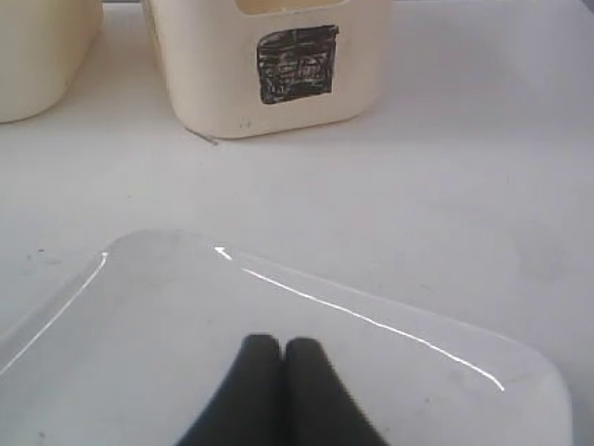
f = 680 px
Q1. Which one is more in the foreground, the spot at <56, 64> or the white square plate @ <117, 352>? Return JSON.
A1. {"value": "white square plate @ <117, 352>"}

Q2. Depth comparison between the spot at <77, 157> and the spot at <254, 425>: which is farther? Return JSON.
A2. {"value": "spot at <77, 157>"}

Q3. distance from the white square plate @ <117, 352> to the spot at <571, 307> (inches)? Return JSON.
A3. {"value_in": 9.3}

Q4. Please give distance of the spot at <254, 425> from the spot at <491, 409>. In inches, please. Return JSON.
A4. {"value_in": 10.0}

Q5. Of the two, the spot at <571, 307> and the spot at <491, 409>, which is closest to the camera? Return JSON.
A5. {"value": "spot at <491, 409>"}

Q6. How distant is the spot at <56, 64> from the spot at <77, 157> (inches)? Return JSON.
A6. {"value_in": 3.5}

Q7. How far does the spot at <399, 323> sit from the spot at <110, 271> (inches)? Return JSON.
A7. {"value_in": 6.5}

